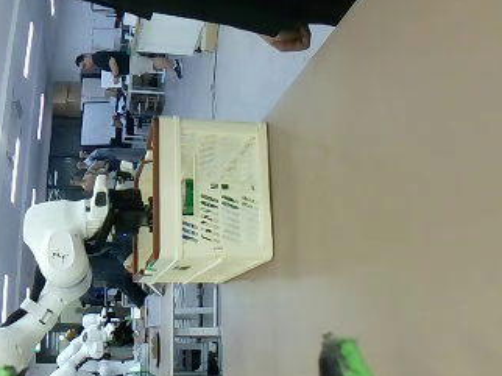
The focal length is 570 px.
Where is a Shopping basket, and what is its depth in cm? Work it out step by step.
Pixel: (220, 205)
Edges: (158, 199), (270, 205)
Apparent span = √((270 - 158)² + (205 - 199)²) = 112 px
True span ≈ 17.5 cm
Depth = focal length × true span / apparent span = 570 × 17.5 / 112 = 89.1 cm
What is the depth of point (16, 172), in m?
4.62
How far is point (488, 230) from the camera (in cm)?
37.6
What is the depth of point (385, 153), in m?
0.55
